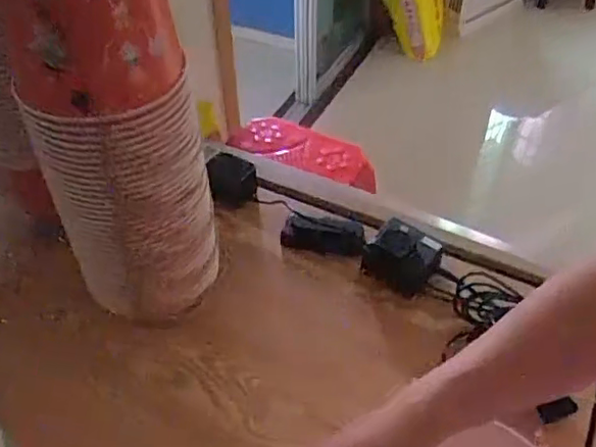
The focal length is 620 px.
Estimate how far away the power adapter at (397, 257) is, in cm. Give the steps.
Edge pixels: (367, 243), (429, 281)
True size ≈ 8.9 cm
Size in the image = √((429 - 367)² + (281 - 243)²) = 73 px
Distance = focal length · true size / size in the image = 620 · 8.9 / 73 = 75.6 cm
